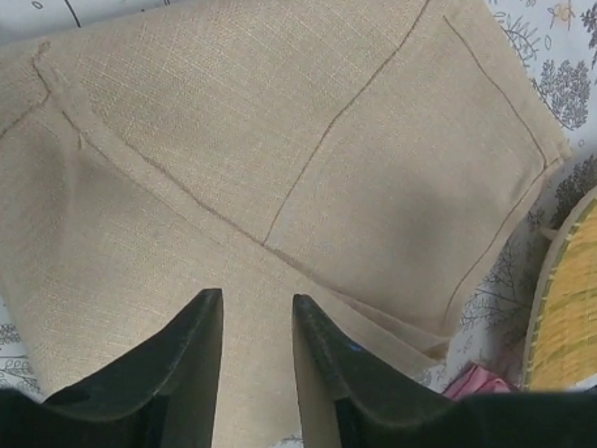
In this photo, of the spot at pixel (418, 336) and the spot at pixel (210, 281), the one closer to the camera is the spot at pixel (210, 281).
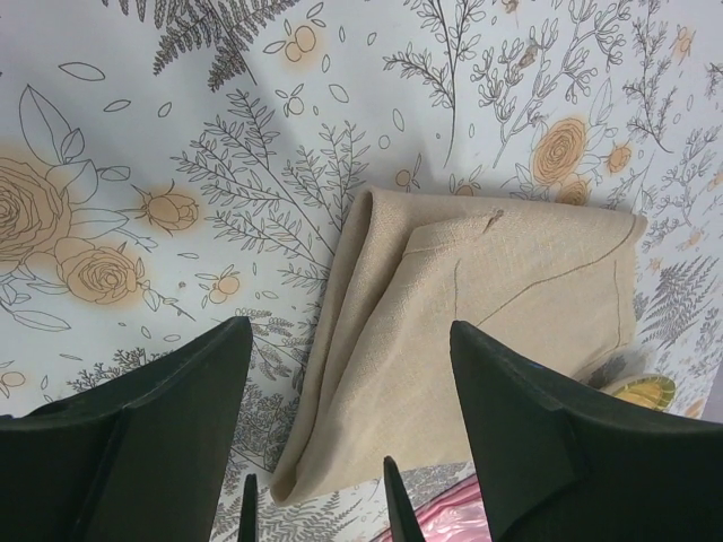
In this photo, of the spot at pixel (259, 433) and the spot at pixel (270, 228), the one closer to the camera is the spot at pixel (270, 228).
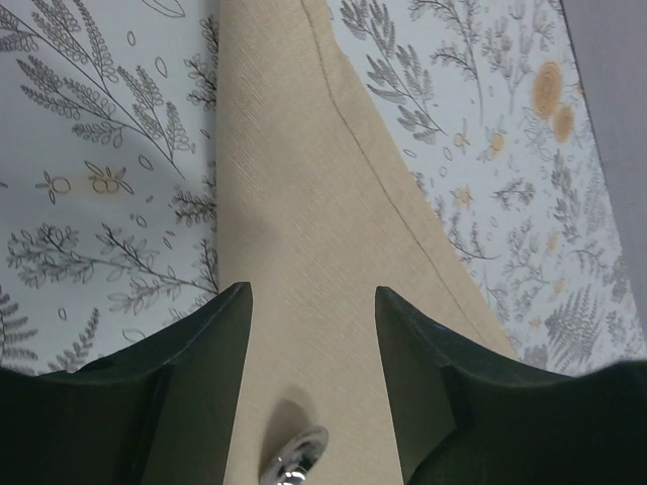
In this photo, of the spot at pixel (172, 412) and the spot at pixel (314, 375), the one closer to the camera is the spot at pixel (172, 412).
